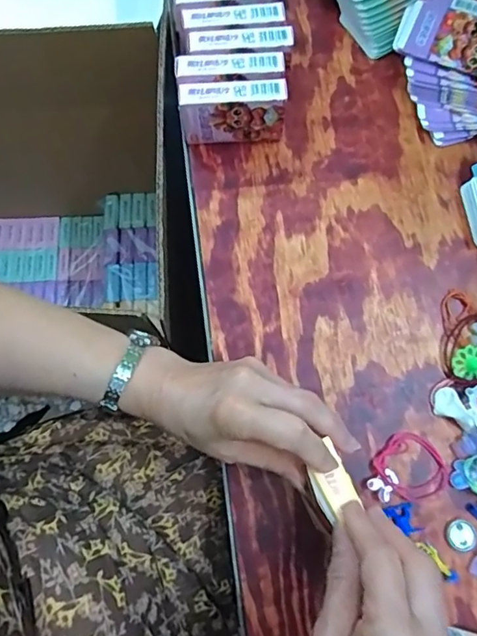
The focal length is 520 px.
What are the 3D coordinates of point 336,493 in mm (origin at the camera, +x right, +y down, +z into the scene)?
(62, 110, 341)

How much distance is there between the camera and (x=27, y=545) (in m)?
0.350

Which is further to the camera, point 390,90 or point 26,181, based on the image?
point 26,181

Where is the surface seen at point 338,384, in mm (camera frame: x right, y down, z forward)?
(85, 55, 447)

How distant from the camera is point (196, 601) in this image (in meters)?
0.461

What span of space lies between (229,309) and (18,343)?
18.2 cm

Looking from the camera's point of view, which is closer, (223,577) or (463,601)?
(463,601)

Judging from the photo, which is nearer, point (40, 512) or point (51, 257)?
point (40, 512)

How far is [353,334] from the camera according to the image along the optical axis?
45.5 cm

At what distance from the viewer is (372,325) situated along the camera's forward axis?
0.456 metres

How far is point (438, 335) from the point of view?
0.455m

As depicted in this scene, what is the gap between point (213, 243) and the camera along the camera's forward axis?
474mm

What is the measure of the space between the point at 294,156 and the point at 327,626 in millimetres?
374

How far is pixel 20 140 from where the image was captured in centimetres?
73.6

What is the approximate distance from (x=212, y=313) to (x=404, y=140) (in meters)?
0.250

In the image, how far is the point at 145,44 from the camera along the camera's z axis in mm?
522

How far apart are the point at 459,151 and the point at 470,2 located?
14.6 cm

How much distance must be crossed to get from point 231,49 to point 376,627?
0.429m

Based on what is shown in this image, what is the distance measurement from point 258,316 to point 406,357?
13.2 centimetres

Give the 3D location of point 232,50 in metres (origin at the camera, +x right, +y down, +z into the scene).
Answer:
(-0.005, -0.234, 0.438)

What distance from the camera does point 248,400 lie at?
1.094 feet

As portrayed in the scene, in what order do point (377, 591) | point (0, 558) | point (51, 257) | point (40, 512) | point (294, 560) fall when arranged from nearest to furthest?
point (0, 558)
point (377, 591)
point (40, 512)
point (294, 560)
point (51, 257)

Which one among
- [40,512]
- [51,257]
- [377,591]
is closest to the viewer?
[377,591]
